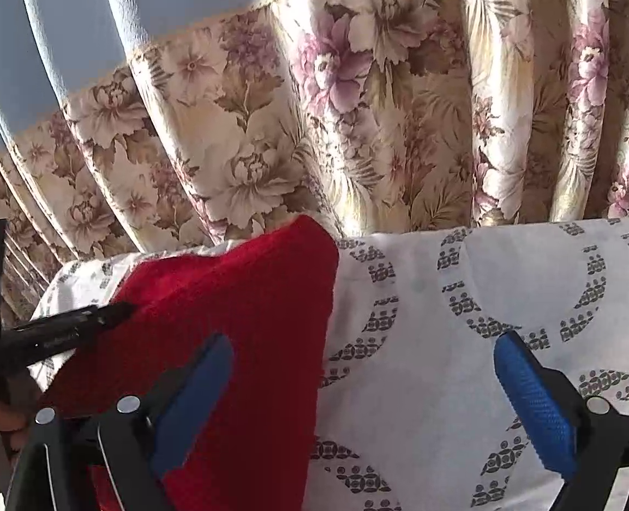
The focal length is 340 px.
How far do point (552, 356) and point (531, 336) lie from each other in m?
0.023

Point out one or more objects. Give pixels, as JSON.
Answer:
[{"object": "folded red knit cloth", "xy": [251, 331]}]

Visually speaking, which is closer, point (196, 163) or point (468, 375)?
point (468, 375)

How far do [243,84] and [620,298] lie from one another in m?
0.513

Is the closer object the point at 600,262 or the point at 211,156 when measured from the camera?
the point at 600,262

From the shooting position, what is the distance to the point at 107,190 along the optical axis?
1.835 ft

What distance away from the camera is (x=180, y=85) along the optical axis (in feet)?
1.239

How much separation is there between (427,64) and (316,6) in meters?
0.200

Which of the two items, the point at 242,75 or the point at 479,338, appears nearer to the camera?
the point at 479,338

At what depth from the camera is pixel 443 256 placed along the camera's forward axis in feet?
0.955

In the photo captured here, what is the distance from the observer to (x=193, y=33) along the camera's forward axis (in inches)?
13.70

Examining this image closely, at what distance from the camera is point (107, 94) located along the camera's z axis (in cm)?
46.4

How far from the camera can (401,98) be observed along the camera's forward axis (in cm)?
40.3

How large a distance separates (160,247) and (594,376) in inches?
29.21

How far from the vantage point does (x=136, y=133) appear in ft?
1.752

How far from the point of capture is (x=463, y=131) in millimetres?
452

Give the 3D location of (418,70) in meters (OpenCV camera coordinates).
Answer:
(0.135, -0.255, 0.396)

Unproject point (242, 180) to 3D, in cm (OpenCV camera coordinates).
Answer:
(-11.2, -11.3, 50.3)
